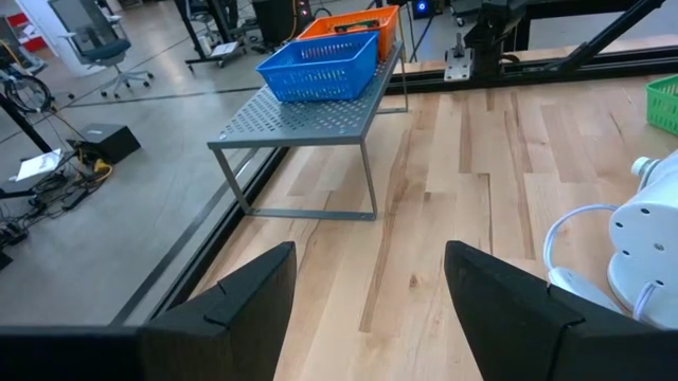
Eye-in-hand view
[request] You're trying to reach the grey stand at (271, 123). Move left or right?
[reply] Going by the photo, left.
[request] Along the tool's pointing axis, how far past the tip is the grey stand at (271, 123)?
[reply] About 14.5 in, forward only.
